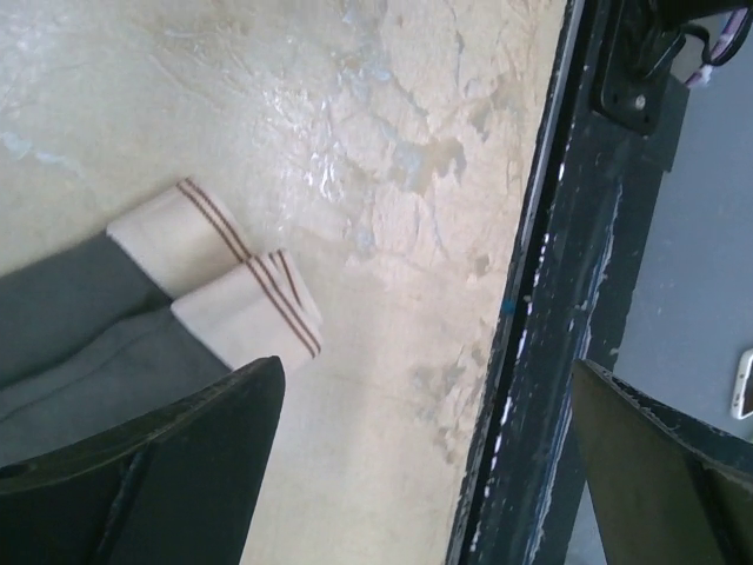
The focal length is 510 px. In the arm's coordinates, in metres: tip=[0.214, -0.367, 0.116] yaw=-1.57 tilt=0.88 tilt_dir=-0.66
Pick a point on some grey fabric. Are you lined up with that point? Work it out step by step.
Grey fabric: pixel (19, 324)
Where the gripper would land, going straight down: (313, 311)
Offset right in the picture ≈ -0.097 m
Offset up in the picture ≈ 0.005 m (measured parallel to the ground, though from here the point appears below the landing spot)
Picture right, in the arm's axes = (cos(yaw), sin(yaw)) = (cos(-1.57), sin(-1.57)) = (0.001, -1.000)
Picture up, in the arm's axes = (-sin(yaw), cos(yaw)) = (1.000, 0.001)
Move = offset right × picture right + offset up × picture up = -0.097 × (0.001, -1.000) + 0.005 × (1.000, 0.001) = (0.005, 0.097) m
New position = tip + move = (0.214, -0.367) + (0.005, 0.097) = (0.219, -0.270) m
Length of the move = √(0.005² + 0.097²) = 0.097 m
Lined up (within 0.02 m)? 0.097 ≥ 0.02, so no
